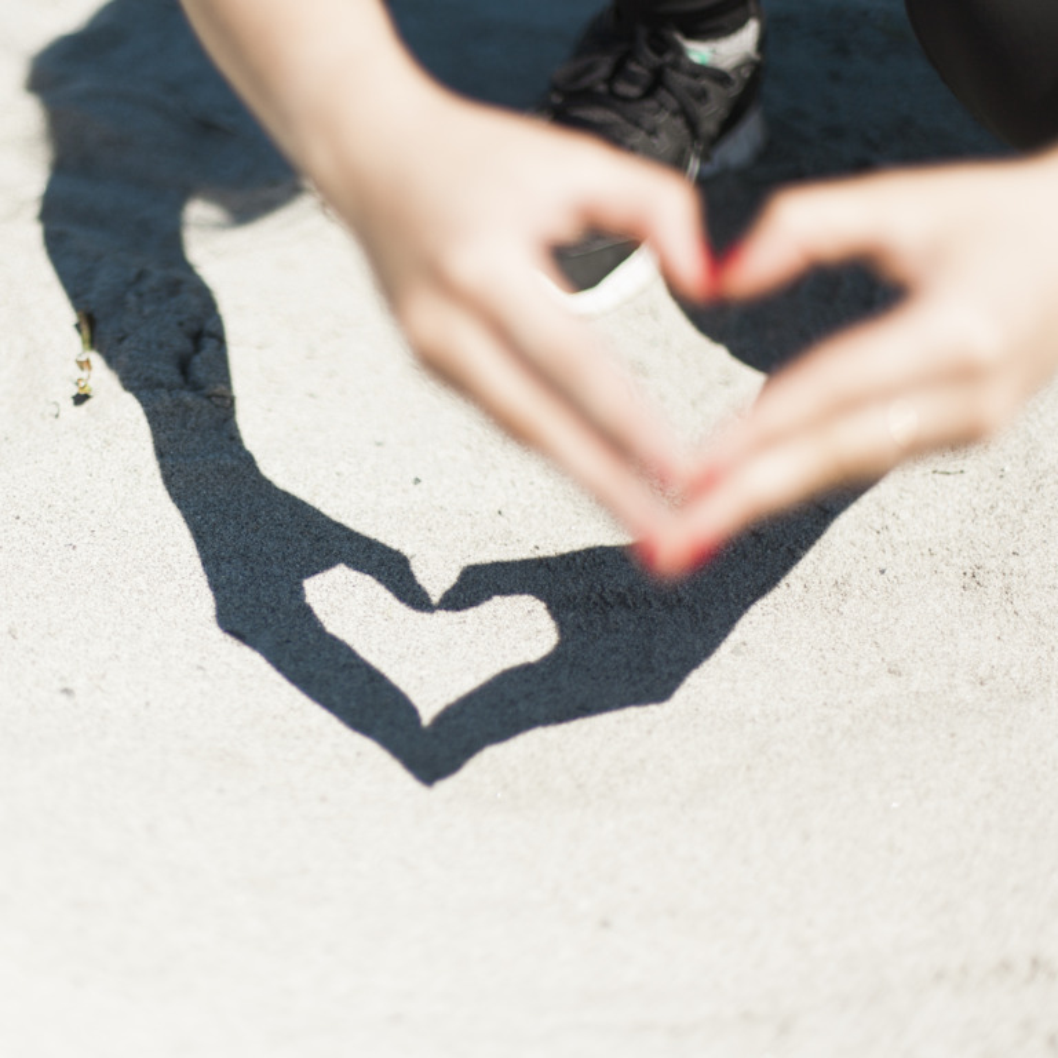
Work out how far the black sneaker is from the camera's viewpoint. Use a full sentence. The range from the camera to the black sneaker is 0.784 m.
